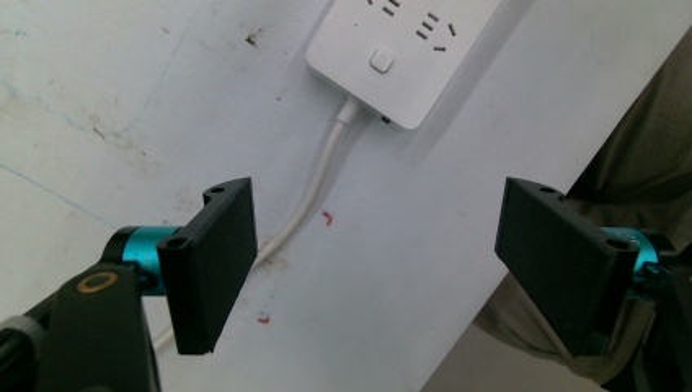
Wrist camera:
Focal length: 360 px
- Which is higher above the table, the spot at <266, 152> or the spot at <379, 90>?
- the spot at <379, 90>
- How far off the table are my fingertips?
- 15.0 cm
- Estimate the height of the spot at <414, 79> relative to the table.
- 2.9 cm
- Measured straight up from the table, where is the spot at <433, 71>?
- 2.9 cm
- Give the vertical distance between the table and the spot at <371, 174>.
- 0.0 cm
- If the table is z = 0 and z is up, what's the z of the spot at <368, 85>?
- 3.0 cm
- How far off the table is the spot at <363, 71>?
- 3.0 cm
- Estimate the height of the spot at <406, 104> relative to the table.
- 2.9 cm
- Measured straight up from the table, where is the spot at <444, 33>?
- 2.9 cm
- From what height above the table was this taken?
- 26.0 cm
